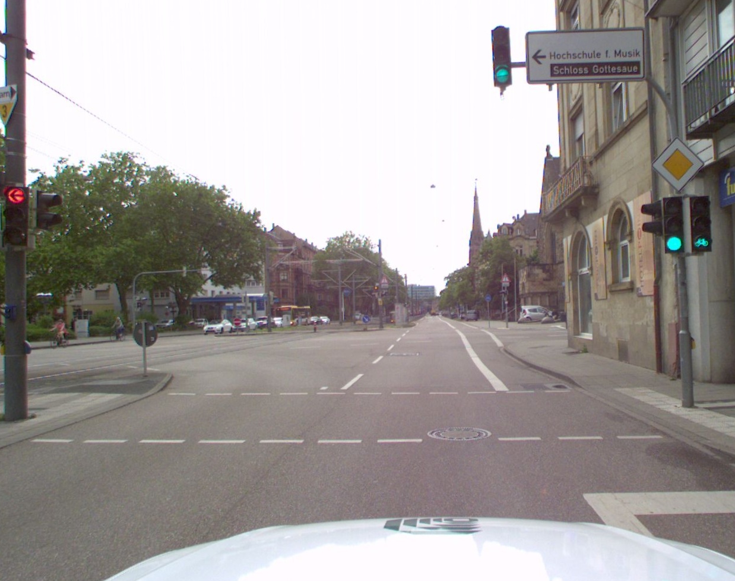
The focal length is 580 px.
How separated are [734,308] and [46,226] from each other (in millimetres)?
11348

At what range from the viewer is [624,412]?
25.4 ft

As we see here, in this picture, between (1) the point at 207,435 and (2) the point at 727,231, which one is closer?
(1) the point at 207,435

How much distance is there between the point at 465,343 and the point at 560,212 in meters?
8.77

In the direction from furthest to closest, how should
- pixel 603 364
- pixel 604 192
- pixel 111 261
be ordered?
pixel 111 261, pixel 604 192, pixel 603 364

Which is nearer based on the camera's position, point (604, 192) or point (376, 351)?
point (604, 192)

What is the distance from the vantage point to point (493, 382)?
1177cm

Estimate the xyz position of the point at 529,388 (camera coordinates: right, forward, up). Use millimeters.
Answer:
(3122, 10696, -1852)

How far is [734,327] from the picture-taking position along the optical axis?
9.85 m

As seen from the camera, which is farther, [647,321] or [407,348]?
[407,348]

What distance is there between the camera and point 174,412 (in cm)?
884

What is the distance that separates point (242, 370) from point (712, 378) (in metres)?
11.2

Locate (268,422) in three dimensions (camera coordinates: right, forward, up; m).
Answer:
(-1.29, 7.91, -1.75)

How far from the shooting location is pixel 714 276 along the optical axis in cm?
998

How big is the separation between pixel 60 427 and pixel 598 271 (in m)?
13.3

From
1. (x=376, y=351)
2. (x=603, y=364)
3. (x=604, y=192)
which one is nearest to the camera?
(x=603, y=364)

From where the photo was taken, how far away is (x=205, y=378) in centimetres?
1371

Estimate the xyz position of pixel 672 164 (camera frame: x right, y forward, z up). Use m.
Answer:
(4.54, 8.13, 1.83)

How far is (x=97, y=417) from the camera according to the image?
8596 millimetres

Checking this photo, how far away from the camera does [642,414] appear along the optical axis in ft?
24.9

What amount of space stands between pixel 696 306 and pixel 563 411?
4.26m

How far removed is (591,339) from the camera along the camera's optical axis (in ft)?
54.7

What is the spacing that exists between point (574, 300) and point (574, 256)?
58.6 inches
